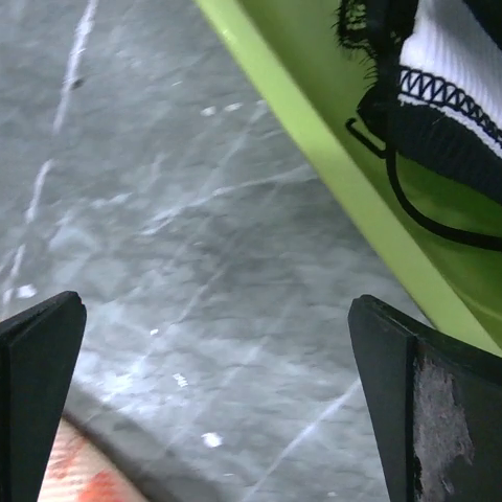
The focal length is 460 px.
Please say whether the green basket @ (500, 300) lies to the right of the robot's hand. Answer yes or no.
yes
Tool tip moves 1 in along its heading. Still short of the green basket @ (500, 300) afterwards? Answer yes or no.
no
